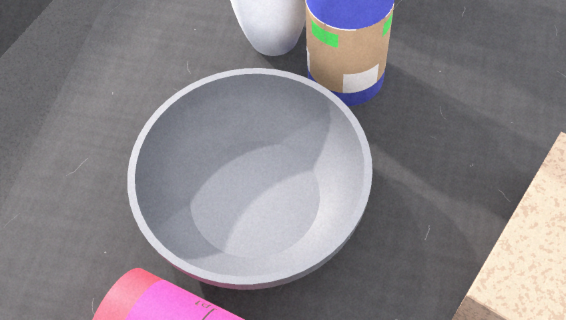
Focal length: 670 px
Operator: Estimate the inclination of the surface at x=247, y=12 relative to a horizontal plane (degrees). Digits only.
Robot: 86
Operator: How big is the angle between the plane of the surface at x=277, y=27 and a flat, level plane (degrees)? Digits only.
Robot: 83
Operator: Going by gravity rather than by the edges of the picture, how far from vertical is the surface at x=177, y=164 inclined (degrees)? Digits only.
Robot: 49
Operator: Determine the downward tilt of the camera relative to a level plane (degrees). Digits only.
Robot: 61
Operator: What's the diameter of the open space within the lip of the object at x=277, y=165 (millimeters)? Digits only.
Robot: 125
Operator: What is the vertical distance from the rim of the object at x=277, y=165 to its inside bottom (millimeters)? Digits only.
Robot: 37
